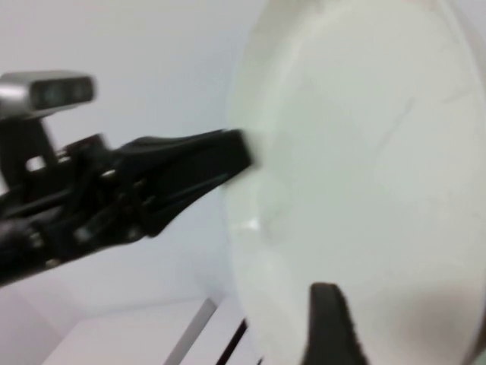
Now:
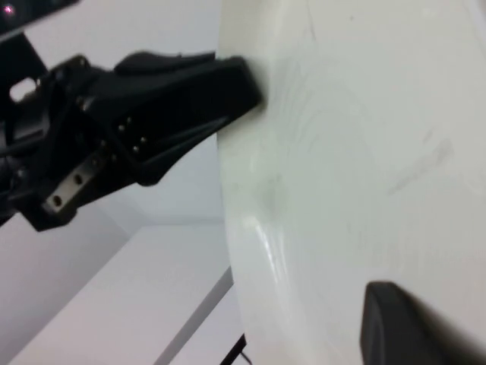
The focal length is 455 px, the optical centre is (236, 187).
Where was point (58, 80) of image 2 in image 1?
moved
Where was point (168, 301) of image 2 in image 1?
out of view
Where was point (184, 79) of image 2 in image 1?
moved
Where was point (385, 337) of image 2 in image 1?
on the gripper
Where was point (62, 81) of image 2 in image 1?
moved
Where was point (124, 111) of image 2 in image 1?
moved
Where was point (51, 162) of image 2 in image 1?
moved
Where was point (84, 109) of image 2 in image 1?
moved
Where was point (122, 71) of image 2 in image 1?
moved
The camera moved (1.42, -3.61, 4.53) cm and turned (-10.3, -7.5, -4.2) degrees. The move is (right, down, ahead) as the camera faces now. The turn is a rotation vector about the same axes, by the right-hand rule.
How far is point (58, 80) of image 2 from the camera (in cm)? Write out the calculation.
In image 1: it moved, so can't triangulate
Estimated depth ~ 21.0 cm
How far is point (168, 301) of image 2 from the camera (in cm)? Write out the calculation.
In image 1: out of view, so can't triangulate
Estimated depth ~ 93.6 cm
